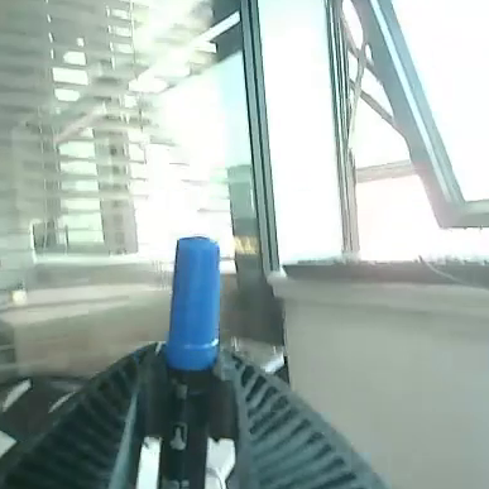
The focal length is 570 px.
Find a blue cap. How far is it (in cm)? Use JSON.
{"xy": [193, 302], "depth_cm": 12.0}
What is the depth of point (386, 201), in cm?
124.0
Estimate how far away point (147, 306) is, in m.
0.849
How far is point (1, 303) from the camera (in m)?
0.738
